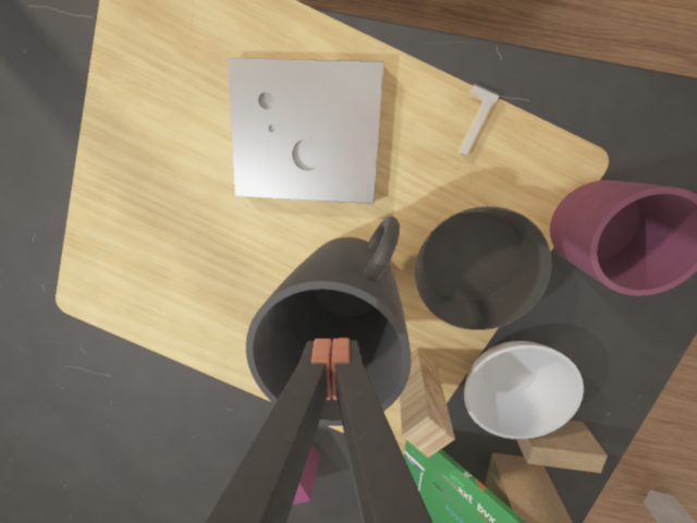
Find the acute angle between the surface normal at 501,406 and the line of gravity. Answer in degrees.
49°
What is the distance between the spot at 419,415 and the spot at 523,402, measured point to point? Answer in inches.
5.5 in
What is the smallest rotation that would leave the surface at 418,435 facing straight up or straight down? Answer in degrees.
0°
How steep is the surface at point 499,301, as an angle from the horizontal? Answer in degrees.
75°
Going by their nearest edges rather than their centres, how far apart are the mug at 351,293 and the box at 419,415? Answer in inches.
2.0 in
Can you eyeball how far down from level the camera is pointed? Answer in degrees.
71°
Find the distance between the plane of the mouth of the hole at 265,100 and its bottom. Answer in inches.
0.2 in
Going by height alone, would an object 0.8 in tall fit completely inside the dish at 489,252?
Yes
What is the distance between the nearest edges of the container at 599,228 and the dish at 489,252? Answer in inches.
0.6 in
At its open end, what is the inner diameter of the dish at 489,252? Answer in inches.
4.0 in
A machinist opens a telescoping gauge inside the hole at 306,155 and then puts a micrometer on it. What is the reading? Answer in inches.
1.0 in
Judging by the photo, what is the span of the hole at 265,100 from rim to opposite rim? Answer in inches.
0.5 in
